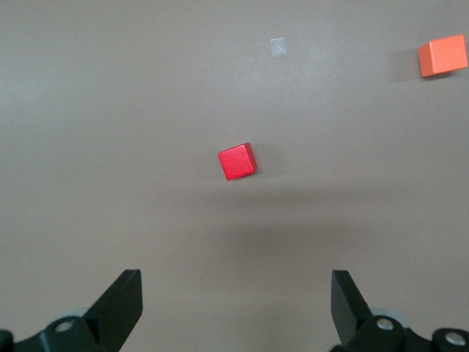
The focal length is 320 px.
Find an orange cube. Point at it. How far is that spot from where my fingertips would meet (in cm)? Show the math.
Where the fingertips would meet: pixel (237, 278), depth ≈ 16.4 cm
Orange cube: pixel (442, 57), depth ≈ 47.9 cm
Ahead = object depth - fingertip depth = 47.9 - 16.4 = 31.5 cm
Right of the fingertips ≈ 28.7 cm
Down from the fingertips ≈ -21.1 cm
Total distance = sqrt(ahead^2 + right^2 + down^2) = sqrt(31.5^2 + 28.7^2 + (-21.1)^2) = 47.6 cm
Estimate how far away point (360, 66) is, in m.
0.53
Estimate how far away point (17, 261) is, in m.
0.64
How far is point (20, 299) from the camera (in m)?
0.65
